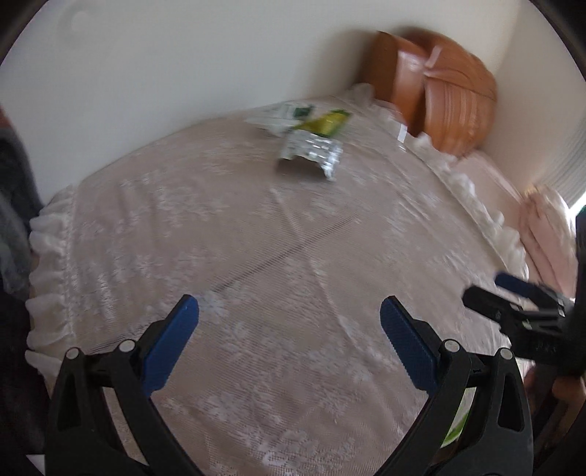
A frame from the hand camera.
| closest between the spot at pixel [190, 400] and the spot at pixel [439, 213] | The spot at pixel [190, 400]. |
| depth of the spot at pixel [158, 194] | 25.1 cm. |
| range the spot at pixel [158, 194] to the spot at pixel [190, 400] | 23.8 cm. |
